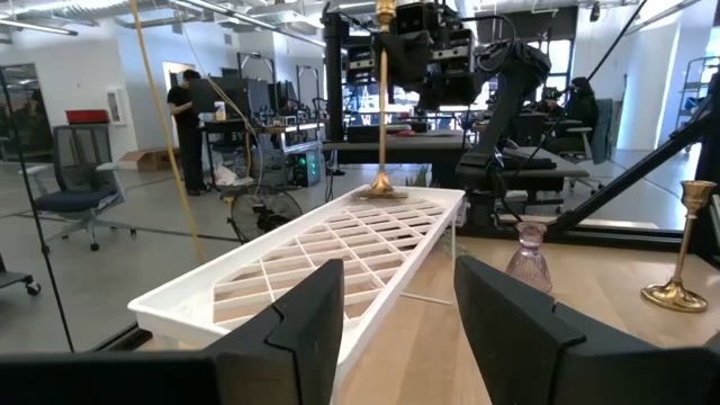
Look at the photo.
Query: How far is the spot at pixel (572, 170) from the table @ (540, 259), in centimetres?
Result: approx 63.8 cm
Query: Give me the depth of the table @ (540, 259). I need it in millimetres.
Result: Depth: 519 mm.
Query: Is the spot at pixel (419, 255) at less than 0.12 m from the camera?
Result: No.
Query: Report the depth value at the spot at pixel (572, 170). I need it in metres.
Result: 1.029 m, roughly.
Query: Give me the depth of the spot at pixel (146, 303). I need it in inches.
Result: It's roughly 8.1 in from the lens.
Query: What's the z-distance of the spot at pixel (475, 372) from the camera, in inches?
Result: I'd say 14.2 in.
